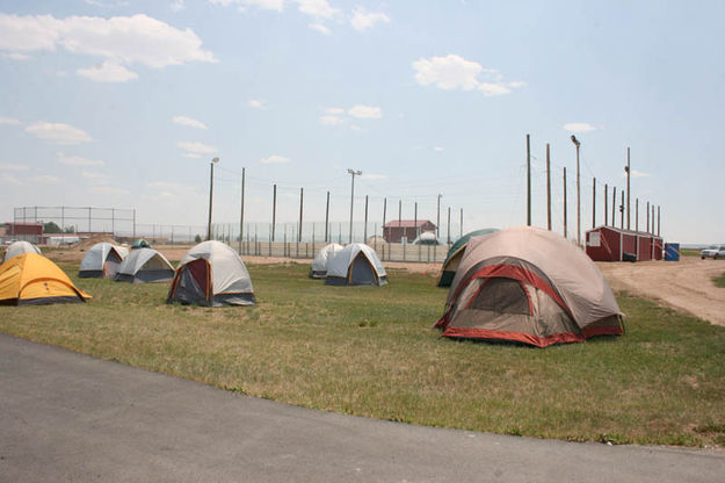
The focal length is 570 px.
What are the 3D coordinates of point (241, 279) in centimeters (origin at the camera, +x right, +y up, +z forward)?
(-379, -118, 1777)

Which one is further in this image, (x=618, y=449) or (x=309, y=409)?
(x=309, y=409)

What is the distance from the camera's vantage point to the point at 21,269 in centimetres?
1620

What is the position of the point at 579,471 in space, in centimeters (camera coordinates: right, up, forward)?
(182, -194, 476)

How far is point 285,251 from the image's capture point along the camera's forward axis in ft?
194

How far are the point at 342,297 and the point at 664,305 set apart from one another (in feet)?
34.7

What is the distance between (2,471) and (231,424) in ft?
6.66

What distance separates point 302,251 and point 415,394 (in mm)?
50942

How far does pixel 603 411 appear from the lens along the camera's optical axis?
6.70m

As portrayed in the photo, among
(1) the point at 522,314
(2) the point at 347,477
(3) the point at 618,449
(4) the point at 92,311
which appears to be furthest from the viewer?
(4) the point at 92,311

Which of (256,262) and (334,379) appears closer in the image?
(334,379)

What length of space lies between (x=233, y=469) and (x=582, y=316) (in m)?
8.76

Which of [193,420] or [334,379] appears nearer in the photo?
[193,420]

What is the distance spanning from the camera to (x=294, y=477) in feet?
14.8

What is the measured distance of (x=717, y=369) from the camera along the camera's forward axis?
29.0 ft

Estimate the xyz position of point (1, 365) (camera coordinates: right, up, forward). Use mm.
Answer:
(-5331, -1826, 8359)

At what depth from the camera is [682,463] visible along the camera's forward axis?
16.4 ft

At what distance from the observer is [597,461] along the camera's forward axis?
502 centimetres

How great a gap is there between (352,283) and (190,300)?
31.1 ft

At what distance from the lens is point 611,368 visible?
29.6 feet

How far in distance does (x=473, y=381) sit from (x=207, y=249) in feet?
38.4

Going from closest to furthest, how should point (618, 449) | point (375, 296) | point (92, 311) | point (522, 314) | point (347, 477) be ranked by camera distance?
point (347, 477) → point (618, 449) → point (522, 314) → point (92, 311) → point (375, 296)

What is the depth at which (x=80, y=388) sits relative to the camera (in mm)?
7164
